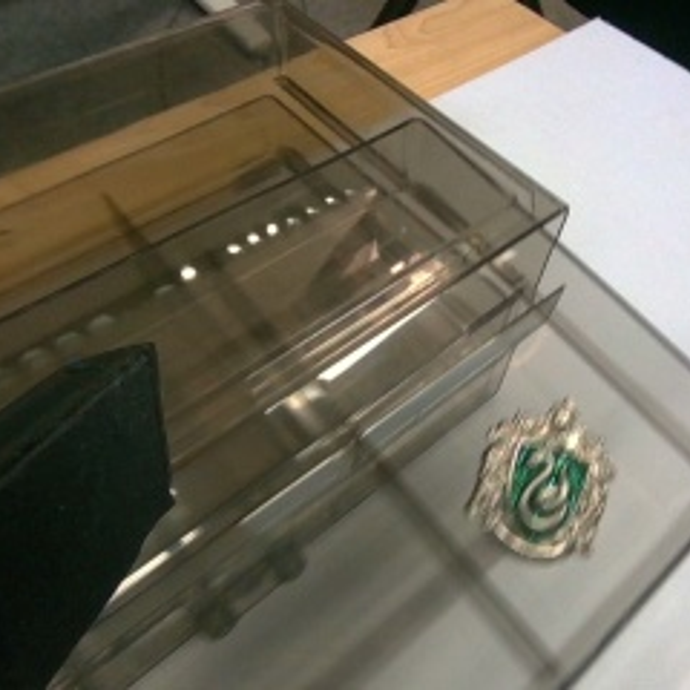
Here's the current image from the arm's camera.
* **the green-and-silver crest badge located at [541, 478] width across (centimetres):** 4.9
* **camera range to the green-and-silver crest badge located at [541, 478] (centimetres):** 23.5
